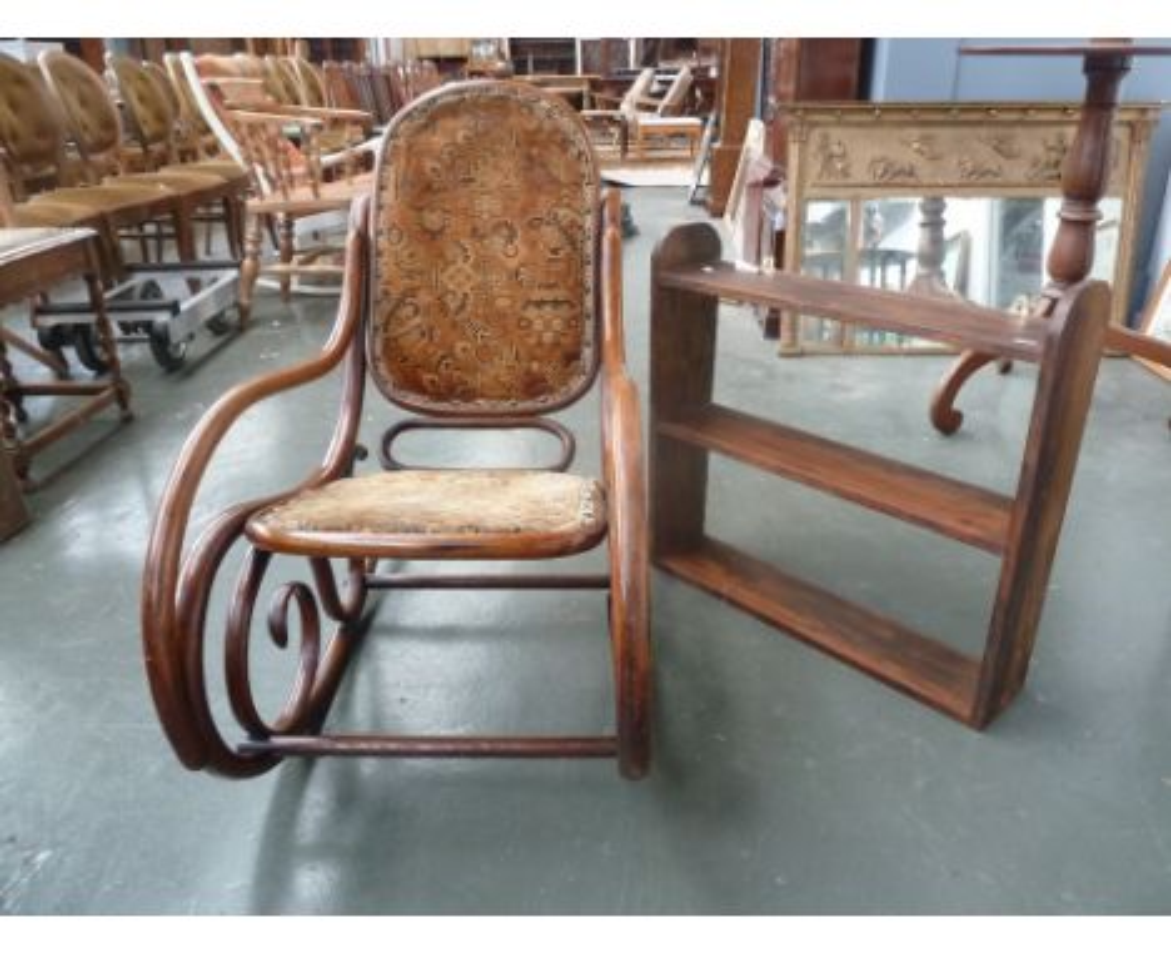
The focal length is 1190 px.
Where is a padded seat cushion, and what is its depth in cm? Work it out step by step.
Location: (439, 516)
Endpoints: (248, 521), (604, 509)
Apparent size = sqrt((604 - 248)^2 + (521 - 509)^2) = 356 px
True size ≈ 44.8 cm
Depth = focal length * true size / apparent size = 1190 * 44.8 / 356 = 149.8 cm
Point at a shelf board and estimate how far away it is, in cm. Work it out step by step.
Location: (866, 309)
Endpoints: (661, 274), (1042, 339)
Apparent size = sqrt((1042 - 661)^2 + (339 - 274)^2) = 387 px
True size ≈ 54.4 cm
Depth = focal length * true size / apparent size = 1190 * 54.4 / 387 = 167.3 cm
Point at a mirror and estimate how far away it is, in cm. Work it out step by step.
Location: (942, 208)
Endpoints: (791, 228), (1137, 178)
Apparent size = sqrt((1137 - 791)^2 + (228 - 178)^2) = 350 px
True size ≈ 89.0 cm
Depth = focal length * true size / apparent size = 1190 * 89.0 / 350 = 302.6 cm
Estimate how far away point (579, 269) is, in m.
1.835
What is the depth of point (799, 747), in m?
1.675
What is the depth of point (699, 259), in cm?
196.6
